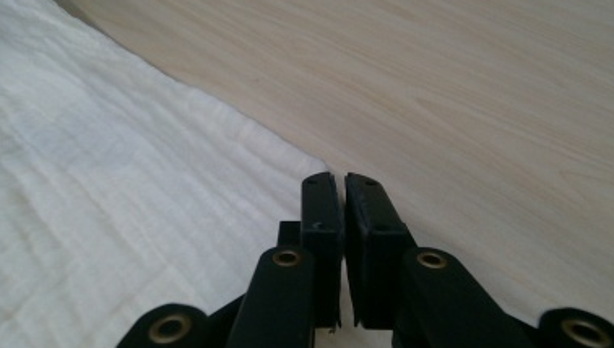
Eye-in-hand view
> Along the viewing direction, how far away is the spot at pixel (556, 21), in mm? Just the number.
207
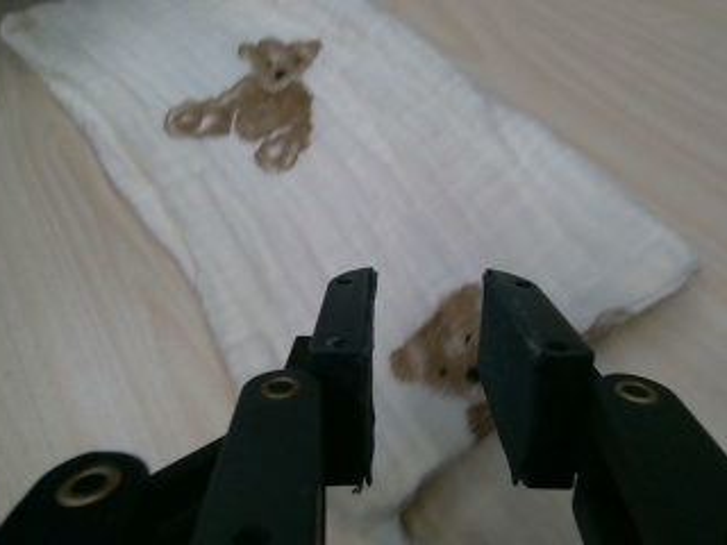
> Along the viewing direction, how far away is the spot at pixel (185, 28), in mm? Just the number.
256
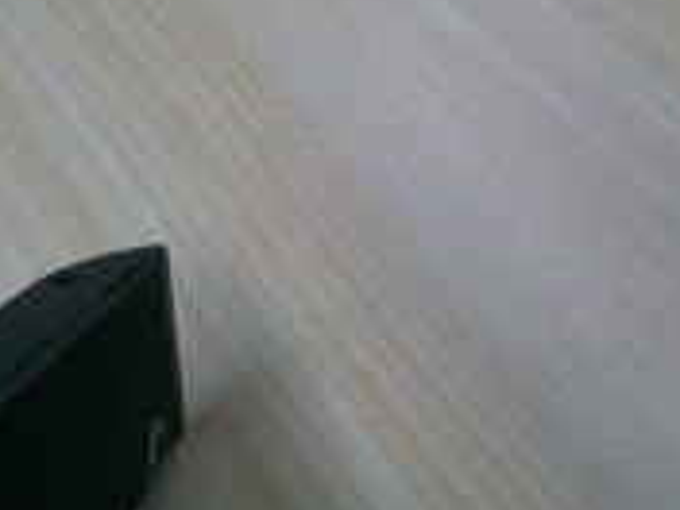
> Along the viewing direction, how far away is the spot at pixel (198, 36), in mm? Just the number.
128
